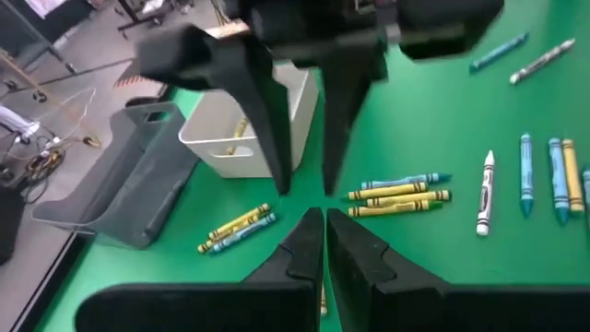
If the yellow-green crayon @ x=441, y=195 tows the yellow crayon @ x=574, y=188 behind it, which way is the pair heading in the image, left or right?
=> left
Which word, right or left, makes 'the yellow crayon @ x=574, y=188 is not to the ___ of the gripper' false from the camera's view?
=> right
